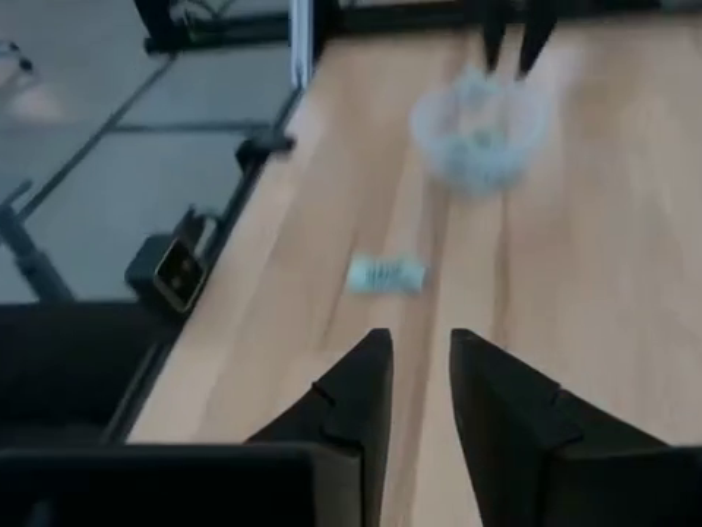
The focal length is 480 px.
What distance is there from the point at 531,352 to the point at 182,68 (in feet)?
9.877

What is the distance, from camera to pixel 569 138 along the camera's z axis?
41.2 cm

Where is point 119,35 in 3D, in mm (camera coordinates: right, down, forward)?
(-1624, -1597, 3375)

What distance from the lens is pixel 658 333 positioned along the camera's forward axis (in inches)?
10.90

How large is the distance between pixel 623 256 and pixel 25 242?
34.27 inches

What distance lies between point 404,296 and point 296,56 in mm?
370

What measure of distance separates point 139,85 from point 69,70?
0.725 m

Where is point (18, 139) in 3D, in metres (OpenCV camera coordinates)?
(-1.795, -0.668, 2.616)

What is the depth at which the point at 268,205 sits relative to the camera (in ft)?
1.411

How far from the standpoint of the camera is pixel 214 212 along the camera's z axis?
42.2 centimetres

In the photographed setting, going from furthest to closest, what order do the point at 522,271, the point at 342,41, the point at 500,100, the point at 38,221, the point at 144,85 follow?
the point at 144,85
the point at 38,221
the point at 342,41
the point at 500,100
the point at 522,271

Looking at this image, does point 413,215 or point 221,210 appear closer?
point 413,215

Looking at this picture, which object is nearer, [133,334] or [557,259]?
[557,259]

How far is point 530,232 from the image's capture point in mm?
350

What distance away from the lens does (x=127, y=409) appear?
316 mm

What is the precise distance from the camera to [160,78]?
278.7 centimetres

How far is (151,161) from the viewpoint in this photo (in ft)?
7.198

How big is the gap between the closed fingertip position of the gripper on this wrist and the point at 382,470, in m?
0.032

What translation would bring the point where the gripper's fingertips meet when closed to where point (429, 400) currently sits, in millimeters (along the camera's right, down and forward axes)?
(31, 62, 171)

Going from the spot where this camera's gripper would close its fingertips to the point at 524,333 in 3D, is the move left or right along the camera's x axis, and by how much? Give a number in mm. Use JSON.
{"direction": "right", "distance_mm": 95}

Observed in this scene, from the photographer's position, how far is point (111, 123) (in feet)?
8.292

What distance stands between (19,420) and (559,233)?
666mm

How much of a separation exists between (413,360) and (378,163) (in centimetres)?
21.1

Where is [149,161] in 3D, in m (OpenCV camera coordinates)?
(-0.916, -0.464, 2.194)

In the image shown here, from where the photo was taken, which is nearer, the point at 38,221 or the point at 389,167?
the point at 389,167

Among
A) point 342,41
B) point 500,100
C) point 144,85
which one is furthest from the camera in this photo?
point 144,85

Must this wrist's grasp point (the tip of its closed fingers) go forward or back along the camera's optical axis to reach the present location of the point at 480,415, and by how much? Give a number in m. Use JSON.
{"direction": "back", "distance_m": 0.027}
